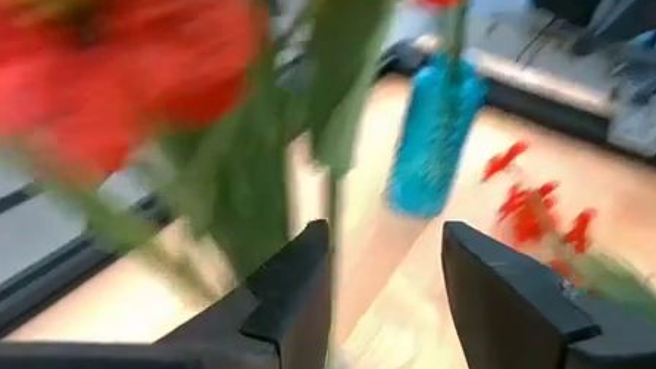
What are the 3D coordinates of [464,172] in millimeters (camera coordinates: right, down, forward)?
(135, -12, 468)

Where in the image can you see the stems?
(333,180)

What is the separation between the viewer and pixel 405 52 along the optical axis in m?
0.638

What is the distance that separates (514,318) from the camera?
72 mm

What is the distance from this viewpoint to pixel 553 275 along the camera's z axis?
0.077 meters

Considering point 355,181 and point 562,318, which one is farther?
point 355,181

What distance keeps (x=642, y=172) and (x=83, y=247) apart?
1.790 ft

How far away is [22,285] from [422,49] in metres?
0.545

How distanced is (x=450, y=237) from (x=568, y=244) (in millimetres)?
278

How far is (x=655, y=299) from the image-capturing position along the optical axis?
0.340 m

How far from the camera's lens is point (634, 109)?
573mm

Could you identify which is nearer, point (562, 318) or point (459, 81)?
point (562, 318)

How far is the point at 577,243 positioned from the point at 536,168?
175 mm

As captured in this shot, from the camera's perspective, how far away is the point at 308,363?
0.077 m

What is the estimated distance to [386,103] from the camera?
1.832 ft

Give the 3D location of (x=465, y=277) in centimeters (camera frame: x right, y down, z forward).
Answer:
(2.7, 1.8, 9.2)

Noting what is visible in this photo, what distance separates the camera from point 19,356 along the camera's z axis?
0.117 feet
